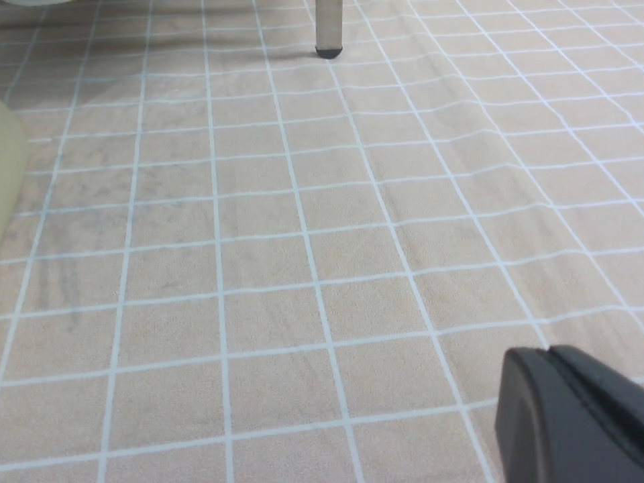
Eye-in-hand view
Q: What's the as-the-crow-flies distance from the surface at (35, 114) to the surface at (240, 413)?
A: 11.4 inches.
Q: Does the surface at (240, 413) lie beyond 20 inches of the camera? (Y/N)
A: N.
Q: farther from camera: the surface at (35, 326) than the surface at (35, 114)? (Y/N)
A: N.
